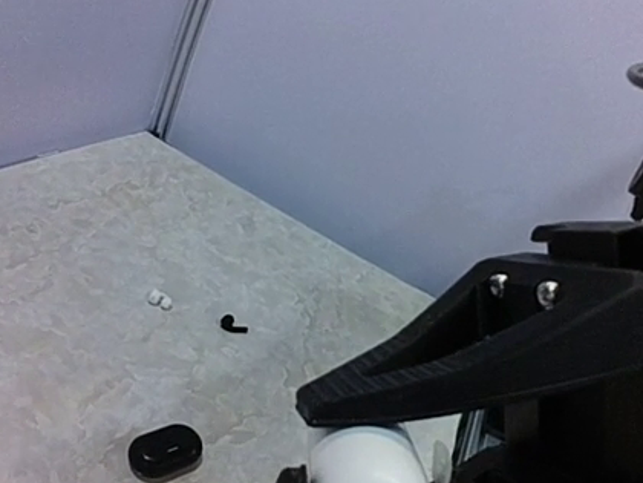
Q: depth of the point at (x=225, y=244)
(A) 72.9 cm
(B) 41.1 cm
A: A
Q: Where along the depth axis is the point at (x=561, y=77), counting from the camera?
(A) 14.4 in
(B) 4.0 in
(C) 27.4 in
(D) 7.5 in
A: C
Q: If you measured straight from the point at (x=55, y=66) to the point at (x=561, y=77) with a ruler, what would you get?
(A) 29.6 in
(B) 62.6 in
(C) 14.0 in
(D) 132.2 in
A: A
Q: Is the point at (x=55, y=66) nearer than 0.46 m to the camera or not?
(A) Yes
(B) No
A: B
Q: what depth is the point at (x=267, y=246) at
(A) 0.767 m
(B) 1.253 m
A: A
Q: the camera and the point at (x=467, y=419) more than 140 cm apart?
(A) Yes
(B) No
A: B
